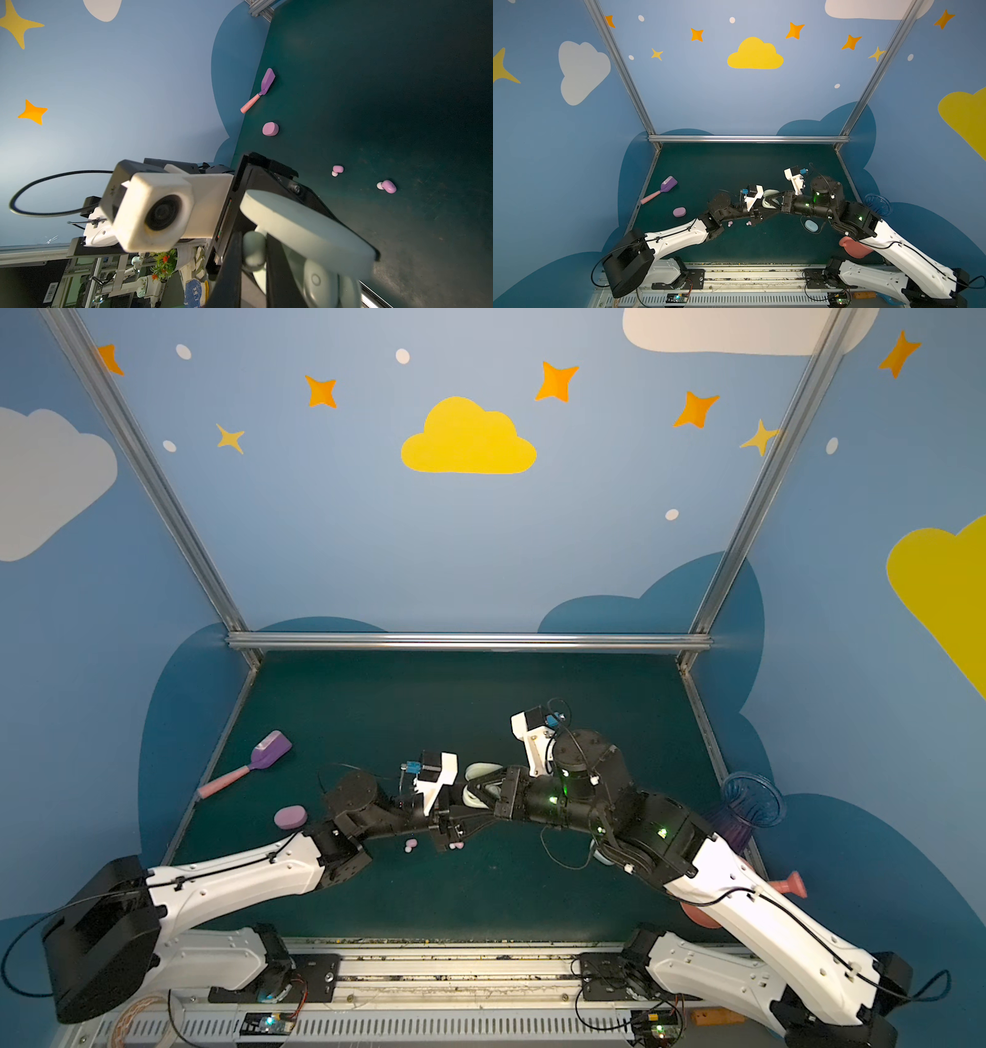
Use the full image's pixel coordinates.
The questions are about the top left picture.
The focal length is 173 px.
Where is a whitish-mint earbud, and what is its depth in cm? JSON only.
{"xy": [254, 250], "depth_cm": 7.8}
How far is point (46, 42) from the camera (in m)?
0.463
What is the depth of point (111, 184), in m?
0.095
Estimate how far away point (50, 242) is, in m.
0.530
